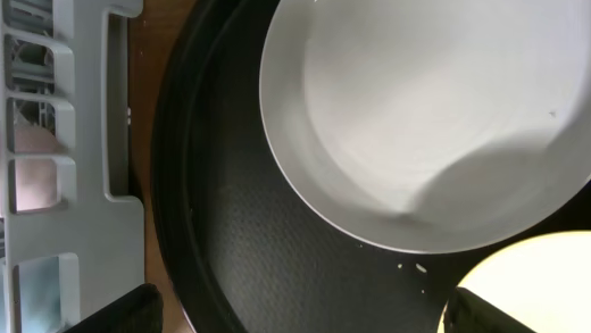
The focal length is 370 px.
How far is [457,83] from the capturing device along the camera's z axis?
0.199 metres

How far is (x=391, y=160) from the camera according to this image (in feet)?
0.712

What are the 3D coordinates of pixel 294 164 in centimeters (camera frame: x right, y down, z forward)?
(0.0, -0.1, 23.4)

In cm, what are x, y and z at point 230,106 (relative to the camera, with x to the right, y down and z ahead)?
(-4.8, -4.4, 27.2)

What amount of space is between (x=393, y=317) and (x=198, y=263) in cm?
15.4

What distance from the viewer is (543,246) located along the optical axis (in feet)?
0.497

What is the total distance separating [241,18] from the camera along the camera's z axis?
265 millimetres

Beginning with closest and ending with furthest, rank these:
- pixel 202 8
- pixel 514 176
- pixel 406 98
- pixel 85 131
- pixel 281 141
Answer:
pixel 514 176 → pixel 406 98 → pixel 281 141 → pixel 202 8 → pixel 85 131

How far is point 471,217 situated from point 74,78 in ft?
0.935

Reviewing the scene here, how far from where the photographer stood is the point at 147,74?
0.315 meters

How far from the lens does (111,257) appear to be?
31.6cm

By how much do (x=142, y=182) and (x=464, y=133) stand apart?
0.851ft

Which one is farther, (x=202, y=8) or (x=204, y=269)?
(x=204, y=269)

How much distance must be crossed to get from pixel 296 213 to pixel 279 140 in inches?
2.02

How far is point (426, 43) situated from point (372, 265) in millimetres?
134

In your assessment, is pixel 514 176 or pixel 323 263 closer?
pixel 514 176

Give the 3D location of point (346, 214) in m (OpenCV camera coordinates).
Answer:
(0.031, 0.029, 0.222)

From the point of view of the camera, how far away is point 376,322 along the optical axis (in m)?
0.226

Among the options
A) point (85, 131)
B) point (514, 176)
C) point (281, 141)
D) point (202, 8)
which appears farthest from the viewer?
point (85, 131)

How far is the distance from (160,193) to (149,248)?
6.6 cm

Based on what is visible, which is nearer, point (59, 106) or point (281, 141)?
point (281, 141)

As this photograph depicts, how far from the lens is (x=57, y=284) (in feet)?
0.918

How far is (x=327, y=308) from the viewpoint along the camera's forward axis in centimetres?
24.1
